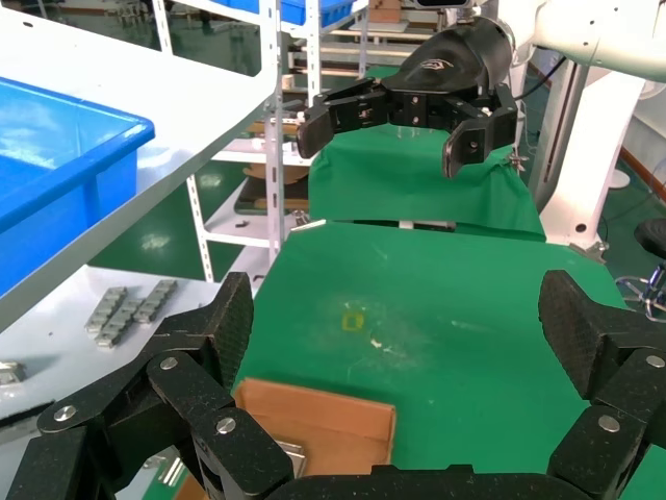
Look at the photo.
real distance the spot at (404,159) to the spot at (59,109) (centimeters)	106
camera-to-spot at (59,109) distance (centimeters)	39
less depth (the spot at (200,156) vs the spot at (389,282))	spot at (200,156)
the spot at (401,466) vs the spot at (249,31) closest	spot at (401,466)
greater camera distance (the spot at (54,204), the spot at (404,159))	spot at (404,159)
estimated 3D distance, the spot at (401,466) to the spot at (54,204) (centimeters)	40
